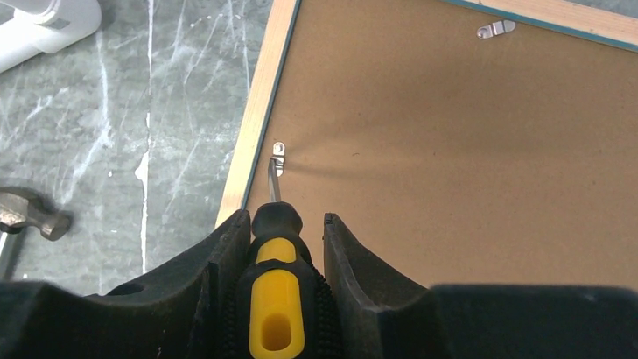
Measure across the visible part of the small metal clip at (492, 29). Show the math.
Actual size ≈ 2.4 cm
Opposite edges: (477, 34), (514, 23)
Size in pixels = √((514 - 477)² + (34 - 23)²) = 39 px
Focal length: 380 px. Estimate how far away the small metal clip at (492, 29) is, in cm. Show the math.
Depth = focal length × actual size / size in pixels = 380 × 2.4 / 39 = 23.4 cm
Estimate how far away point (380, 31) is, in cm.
25.1
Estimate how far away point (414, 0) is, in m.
0.245
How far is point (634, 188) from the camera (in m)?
0.242
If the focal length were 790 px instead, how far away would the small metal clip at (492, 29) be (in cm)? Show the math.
Depth = focal length × actual size / size in pixels = 790 × 2.4 / 39 = 48.6 cm
